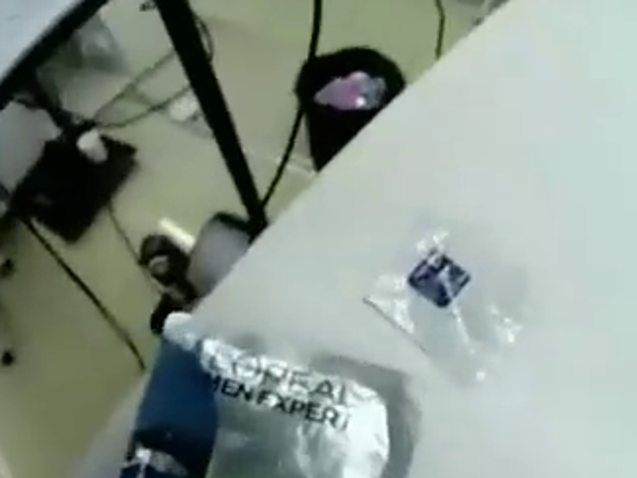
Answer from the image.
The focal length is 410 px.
- Let me know the depth of the spot at pixel (300, 47).
- It's about 151.2 centimeters away.
- What's the range from the camera to the spot at pixel (357, 382)?
- It's about 16.0 centimeters away.
- Let me know the depth of the spot at pixel (410, 341).
- It's 16.8 centimeters away.
- How far away does the spot at pixel (40, 47) sit from the point where this was shot?
- Close to 12.7 centimeters.
